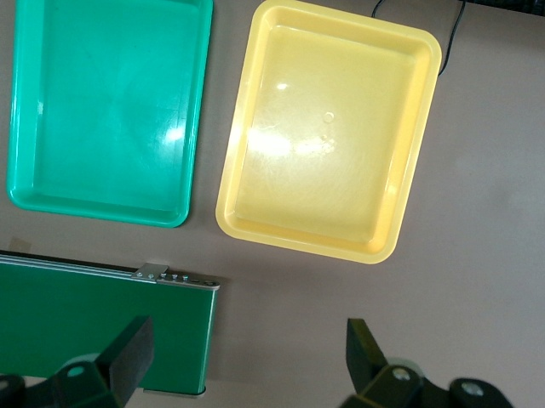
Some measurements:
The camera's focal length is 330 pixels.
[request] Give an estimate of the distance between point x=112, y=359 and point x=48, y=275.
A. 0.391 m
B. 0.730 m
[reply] A. 0.391 m
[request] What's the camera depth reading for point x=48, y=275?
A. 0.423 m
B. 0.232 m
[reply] A. 0.423 m
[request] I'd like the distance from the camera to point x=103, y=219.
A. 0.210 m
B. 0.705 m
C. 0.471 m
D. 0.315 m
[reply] C. 0.471 m
